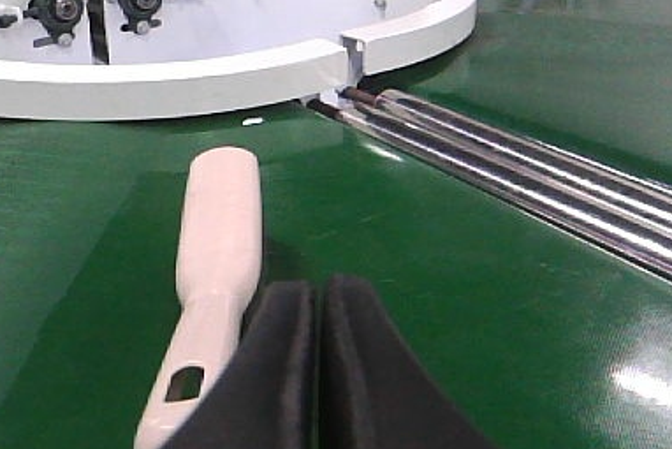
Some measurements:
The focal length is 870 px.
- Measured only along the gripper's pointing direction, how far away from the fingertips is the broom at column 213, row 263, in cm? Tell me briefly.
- Around 22 cm to go.
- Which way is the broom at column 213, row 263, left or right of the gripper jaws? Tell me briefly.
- Left, judging by the image.
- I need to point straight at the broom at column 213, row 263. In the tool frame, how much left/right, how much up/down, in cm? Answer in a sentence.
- Move the gripper 4 cm left and 11 cm down.
